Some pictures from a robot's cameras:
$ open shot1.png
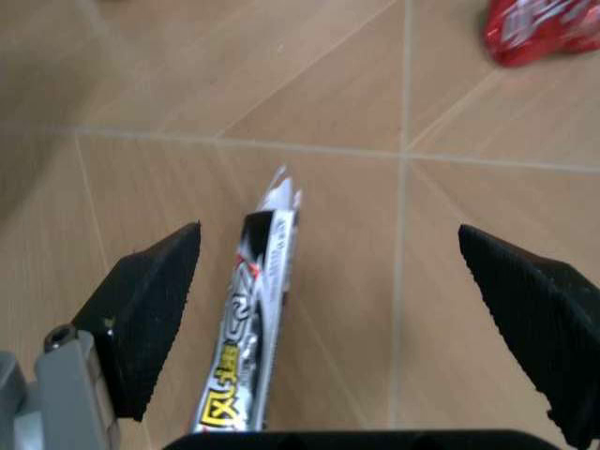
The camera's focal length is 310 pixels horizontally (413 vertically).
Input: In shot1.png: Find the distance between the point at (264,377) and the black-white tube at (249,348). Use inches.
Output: 0.7 inches
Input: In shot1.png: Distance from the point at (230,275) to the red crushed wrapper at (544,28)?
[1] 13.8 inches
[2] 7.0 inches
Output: [1]
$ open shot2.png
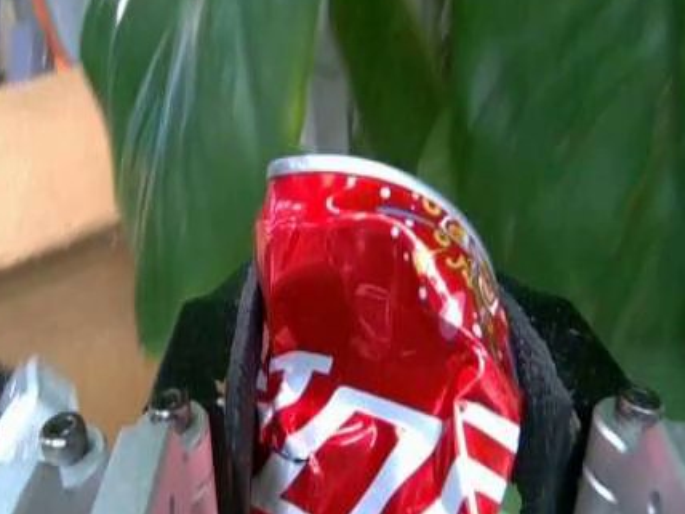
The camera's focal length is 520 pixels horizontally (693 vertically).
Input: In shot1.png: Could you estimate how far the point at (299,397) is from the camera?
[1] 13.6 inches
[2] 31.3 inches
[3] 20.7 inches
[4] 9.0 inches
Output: [4]
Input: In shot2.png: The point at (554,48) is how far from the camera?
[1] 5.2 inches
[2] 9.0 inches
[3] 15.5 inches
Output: [2]
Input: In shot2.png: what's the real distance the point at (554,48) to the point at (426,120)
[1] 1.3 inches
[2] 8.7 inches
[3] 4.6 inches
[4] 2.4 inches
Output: [4]
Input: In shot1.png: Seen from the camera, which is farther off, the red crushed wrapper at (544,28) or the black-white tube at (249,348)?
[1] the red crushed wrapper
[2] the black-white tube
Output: [1]
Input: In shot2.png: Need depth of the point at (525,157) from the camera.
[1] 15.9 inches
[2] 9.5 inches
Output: [2]
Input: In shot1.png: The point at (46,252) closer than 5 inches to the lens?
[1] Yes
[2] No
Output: [2]
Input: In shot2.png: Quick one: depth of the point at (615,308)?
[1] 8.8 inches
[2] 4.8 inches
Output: [1]
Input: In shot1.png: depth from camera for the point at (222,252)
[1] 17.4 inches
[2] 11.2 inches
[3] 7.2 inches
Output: [2]
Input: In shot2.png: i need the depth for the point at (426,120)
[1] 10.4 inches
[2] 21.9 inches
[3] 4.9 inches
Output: [1]
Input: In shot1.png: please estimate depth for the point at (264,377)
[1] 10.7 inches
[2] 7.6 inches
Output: [2]
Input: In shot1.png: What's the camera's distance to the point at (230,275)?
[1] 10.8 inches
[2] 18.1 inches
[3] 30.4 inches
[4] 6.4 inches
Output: [1]
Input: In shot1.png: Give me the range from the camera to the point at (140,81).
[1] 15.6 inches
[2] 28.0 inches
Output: [1]
